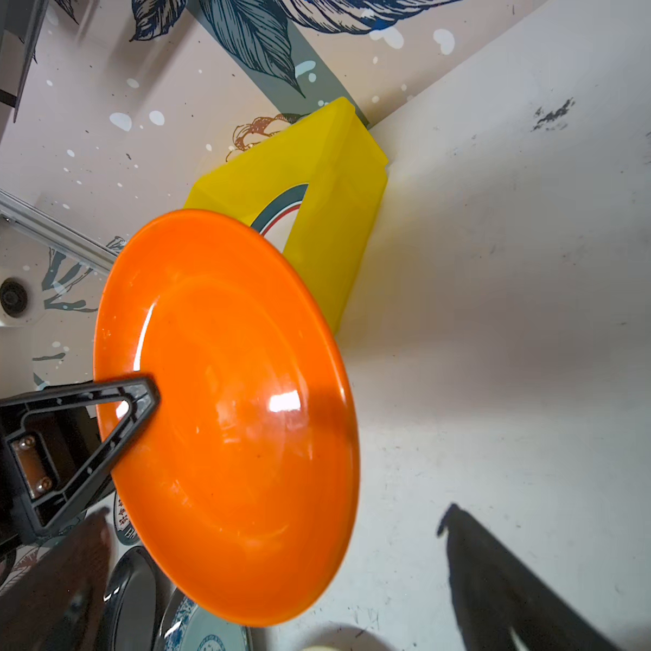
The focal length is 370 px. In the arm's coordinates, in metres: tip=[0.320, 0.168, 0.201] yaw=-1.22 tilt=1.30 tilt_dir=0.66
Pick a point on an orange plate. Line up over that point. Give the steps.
Orange plate: pixel (238, 473)
Spot straight below the gripper: (335, 542)
Error right in the picture ≈ -0.048 m
Error up in the picture ≈ 0.031 m
Picture right, in the arm's axes = (cos(yaw), sin(yaw)) = (cos(-1.22), sin(-1.22)) = (0.344, -0.939)
Picture up, in the arm's axes = (-sin(yaw), cos(yaw)) = (0.939, 0.344)
Move = error right × picture right + error up × picture up = -0.048 × (0.344, -0.939) + 0.031 × (0.939, 0.344) = (0.013, 0.056) m
Target = tip + move = (0.320, 0.168) + (0.013, 0.056) = (0.333, 0.224) m
Length of the move = √(0.013² + 0.056²) = 0.057 m
Lined up before moving (within 0.02 m)? 0.057 ≥ 0.02, so no
